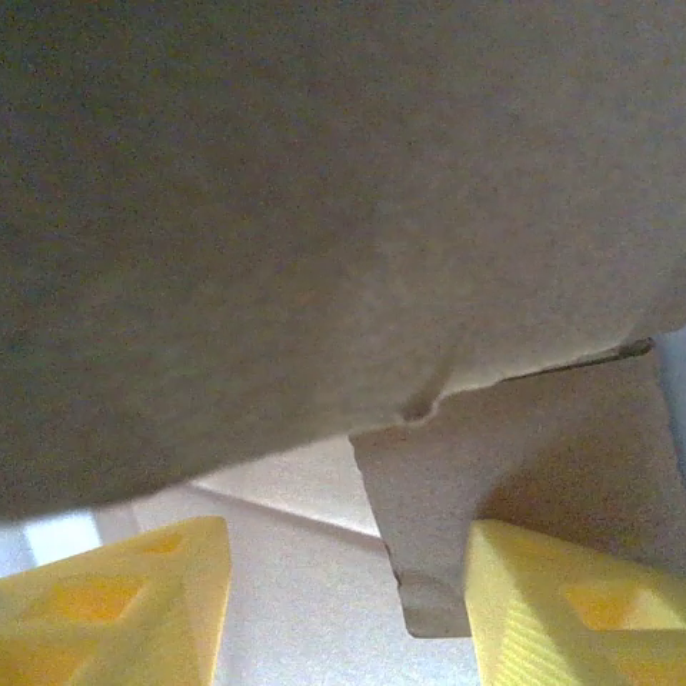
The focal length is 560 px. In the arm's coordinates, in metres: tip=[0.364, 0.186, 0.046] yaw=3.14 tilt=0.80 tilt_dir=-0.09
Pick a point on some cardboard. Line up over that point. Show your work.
Cardboard: at (560, 453)
Where the gripper would land: (391, 514)
Gap right in the image ≈ 0.024 m
Gap up in the image ≈ 0.020 m
Image right, in the arm's axes = (cos(yaw), sin(yaw)) = (cos(3.14), sin(3.14)) = (-1.000, 0.002)
Image up, in the arm's axes = (-sin(yaw), cos(yaw)) = (-0.002, -1.000)
Move = gap right × image right + gap up × image up = 0.024 × (-1.000, 0.002) + 0.020 × (-0.002, -1.000) = (-0.024, -0.020) m
Goal = tip + move = (0.364, 0.186) + (-0.024, -0.020) = (0.340, 0.166) m
Length of the move = √((-0.024)² + (-0.020)²) = 0.031 m
Already lined up (within 0.02 m)? 0.031 ≥ 0.02, so no
